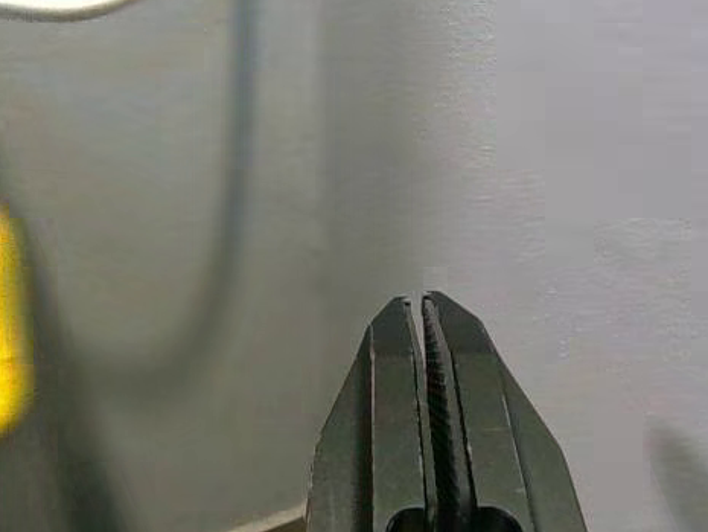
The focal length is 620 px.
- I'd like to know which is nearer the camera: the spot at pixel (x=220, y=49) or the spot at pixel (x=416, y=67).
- the spot at pixel (x=416, y=67)
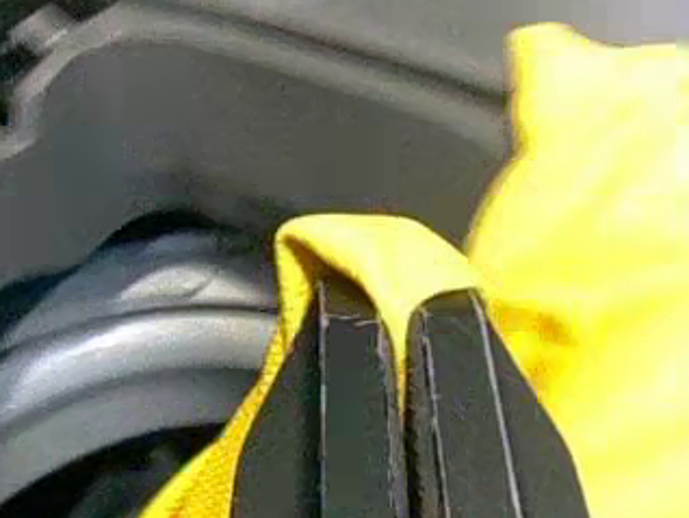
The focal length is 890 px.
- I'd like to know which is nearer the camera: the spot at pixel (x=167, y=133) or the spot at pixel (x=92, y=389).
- the spot at pixel (x=167, y=133)
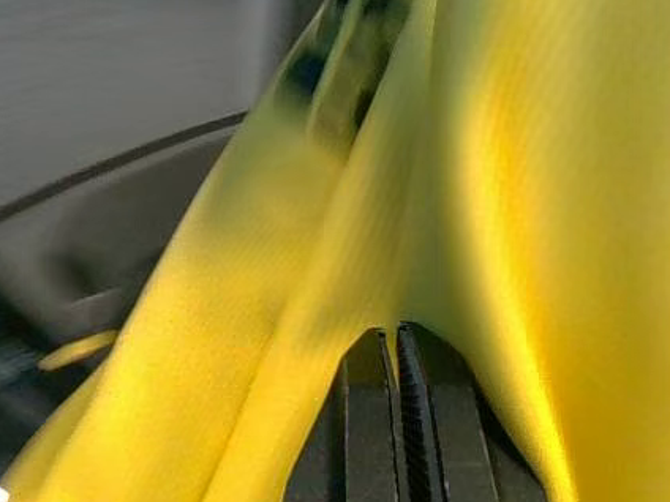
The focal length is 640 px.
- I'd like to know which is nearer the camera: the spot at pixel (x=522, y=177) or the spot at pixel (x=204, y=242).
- the spot at pixel (x=522, y=177)
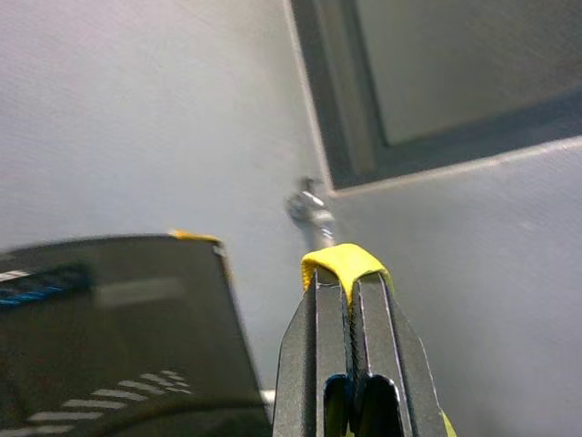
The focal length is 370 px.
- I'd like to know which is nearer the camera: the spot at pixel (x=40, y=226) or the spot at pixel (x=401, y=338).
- the spot at pixel (x=401, y=338)
